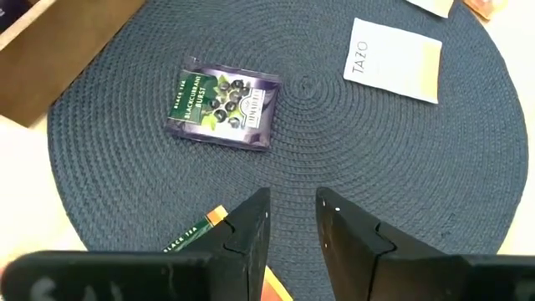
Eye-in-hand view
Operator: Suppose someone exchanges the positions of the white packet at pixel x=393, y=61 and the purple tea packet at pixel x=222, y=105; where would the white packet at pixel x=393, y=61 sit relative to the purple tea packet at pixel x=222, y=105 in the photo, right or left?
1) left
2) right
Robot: 1) left
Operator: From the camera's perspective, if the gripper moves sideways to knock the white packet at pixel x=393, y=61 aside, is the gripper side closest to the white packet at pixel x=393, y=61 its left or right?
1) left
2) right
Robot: 2) right
